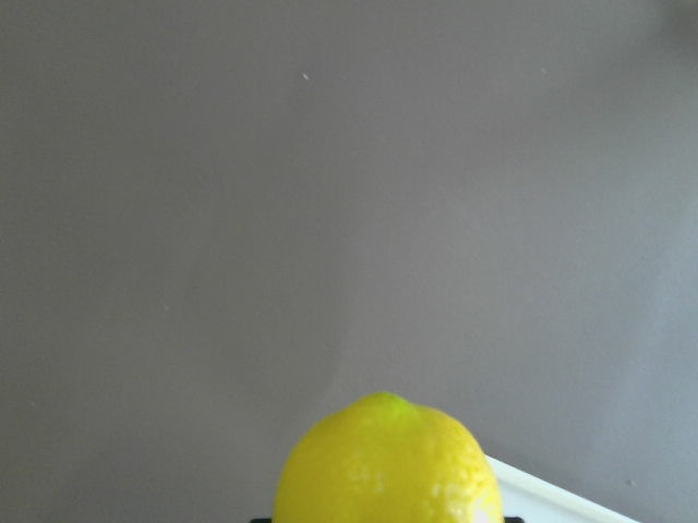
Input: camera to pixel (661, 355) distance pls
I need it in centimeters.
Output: 30.2
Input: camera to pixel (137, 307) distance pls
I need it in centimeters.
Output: 22.0
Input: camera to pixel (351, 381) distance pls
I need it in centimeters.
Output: 24.5
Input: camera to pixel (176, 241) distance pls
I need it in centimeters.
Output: 22.7
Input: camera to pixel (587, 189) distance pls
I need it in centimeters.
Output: 29.6
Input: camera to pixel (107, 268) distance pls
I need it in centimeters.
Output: 21.8
